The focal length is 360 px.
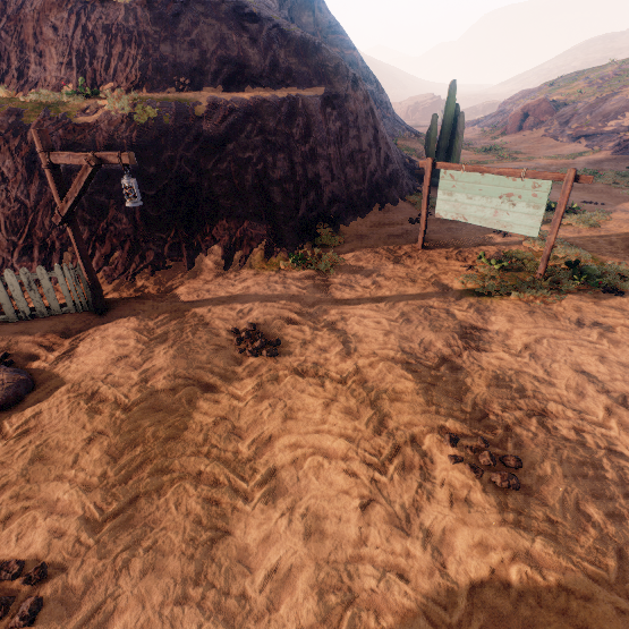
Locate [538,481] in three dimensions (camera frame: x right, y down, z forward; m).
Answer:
(2.28, 1.69, 3.86)

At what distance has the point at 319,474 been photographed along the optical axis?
390 centimetres

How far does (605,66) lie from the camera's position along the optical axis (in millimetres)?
37406

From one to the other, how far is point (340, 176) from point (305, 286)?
6220 mm

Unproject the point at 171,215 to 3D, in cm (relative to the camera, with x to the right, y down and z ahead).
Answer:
(-338, -234, 835)

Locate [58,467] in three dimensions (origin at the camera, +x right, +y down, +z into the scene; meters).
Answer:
(-2.80, 1.66, 3.95)

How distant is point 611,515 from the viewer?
357 cm

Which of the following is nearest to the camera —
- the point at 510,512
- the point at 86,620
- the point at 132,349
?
the point at 86,620

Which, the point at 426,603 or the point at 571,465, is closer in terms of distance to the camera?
the point at 426,603

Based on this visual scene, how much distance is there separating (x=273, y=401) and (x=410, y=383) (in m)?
1.88

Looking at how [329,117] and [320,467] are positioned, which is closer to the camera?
[320,467]

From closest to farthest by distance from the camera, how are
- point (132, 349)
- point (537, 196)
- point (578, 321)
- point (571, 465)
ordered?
point (571, 465), point (132, 349), point (578, 321), point (537, 196)

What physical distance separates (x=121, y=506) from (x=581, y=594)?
4.03 meters

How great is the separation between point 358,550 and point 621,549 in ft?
7.43

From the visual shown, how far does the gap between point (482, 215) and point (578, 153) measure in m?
21.9

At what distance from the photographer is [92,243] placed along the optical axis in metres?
7.75

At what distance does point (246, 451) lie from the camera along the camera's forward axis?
4.13 metres

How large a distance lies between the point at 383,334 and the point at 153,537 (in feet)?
13.9

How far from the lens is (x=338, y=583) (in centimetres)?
305

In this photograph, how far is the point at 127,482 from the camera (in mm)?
3832

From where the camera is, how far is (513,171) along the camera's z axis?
7.43 m

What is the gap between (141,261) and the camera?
7.83m

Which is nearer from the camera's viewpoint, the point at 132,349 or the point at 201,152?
the point at 132,349
